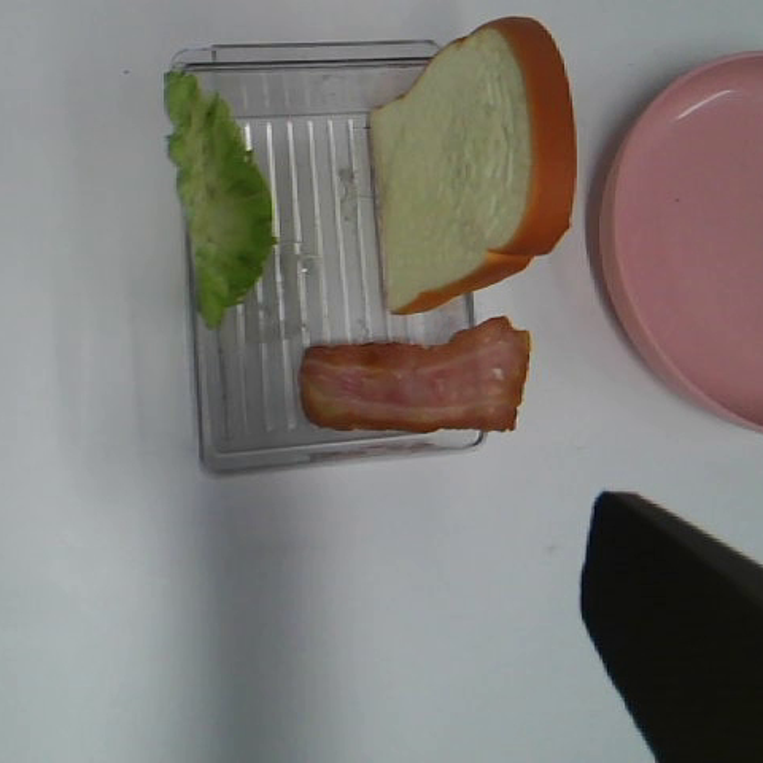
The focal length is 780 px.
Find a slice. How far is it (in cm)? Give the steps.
Pixel: (474, 150)
Edge pixels: (463, 38), (487, 285)
Apparent size = sqrt((487 - 463)^2 + (285 - 38)^2) = 248 px
Real size ≈ 10.3 cm
Depth = focal length * real size / apparent size = 780 * 10.3 / 248 = 32.4 cm
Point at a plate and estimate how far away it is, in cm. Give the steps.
Pixel: (690, 213)
Edge pixels: (689, 73), (689, 398)
Apparent size = 398 - 73 = 325 px
Real size ≈ 17.3 cm
Depth = focal length * real size / apparent size = 780 * 17.3 / 325 = 41.5 cm
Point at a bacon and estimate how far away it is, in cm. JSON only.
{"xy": [464, 382], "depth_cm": 36.7}
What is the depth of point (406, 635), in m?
0.392
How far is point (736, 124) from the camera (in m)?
0.445
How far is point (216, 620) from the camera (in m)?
0.380
